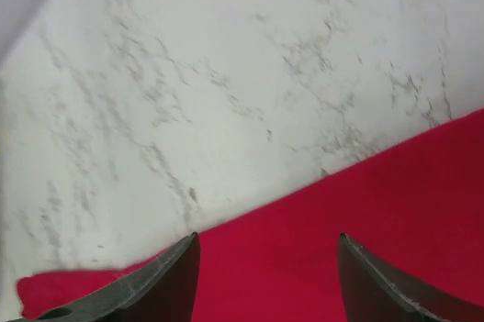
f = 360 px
how far sideways is the red cloth at (462, 205) from the tool tip
Answer in m.
right 0.101
By how much should the gripper move forward to bring its tips level with the red cloth at (462, 205) in m? Leave out the unit.
0.034
